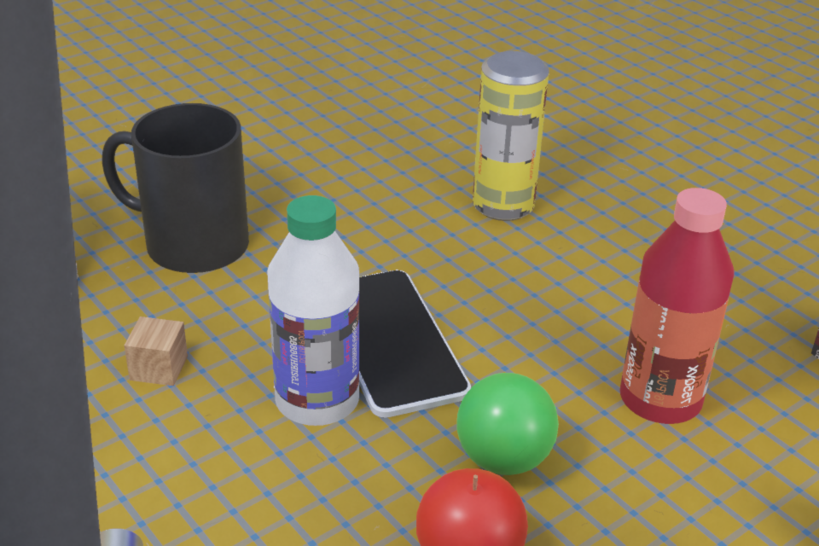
Tell me how far into the scene the mug at (187, 188) sits, measured from the camera. In millimeters, please. Format: JSON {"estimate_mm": 874}
Check which of the can at (509, 134) and pixel (691, 345) is farther from the camera. Format: JSON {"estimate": "can at (509, 134)"}
Checking: how far is the ball at (507, 423) from my camera right now in millimeters? Format: JSON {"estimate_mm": 719}
Going by depth from the camera, is the cube at (156, 351) the nearer one relative to pixel (628, 38)? Format: JSON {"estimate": true}
